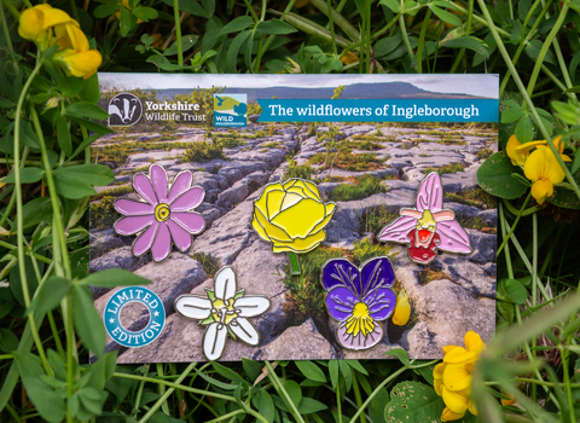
Tell me the distance from the viewpoint to the enamel pin badge at (224,313).
[A] 696 mm
[B] 1279 mm
[C] 379 mm
[D] 206 mm
D

Report the depth value at the yellow rose pin at (291,218).
[A] 333 mm
[B] 860 mm
[C] 535 mm
[D] 207 mm
D

How far is it from the enamel pin badge at (224,313) over to point (473,258)?
[A] 56 mm
[B] 93 mm
B

For this image, determine the depth of point (152,283).
[A] 369 mm
[B] 202 mm
B

Between the yellow rose pin at (291,218) and point (152,283), what's the distance?
[A] 54 mm
[B] 27 mm
[C] 14 mm
A

What's the 3D distance point (183,155) to point (141,213)?
[A] 25 mm
[B] 52 mm
A

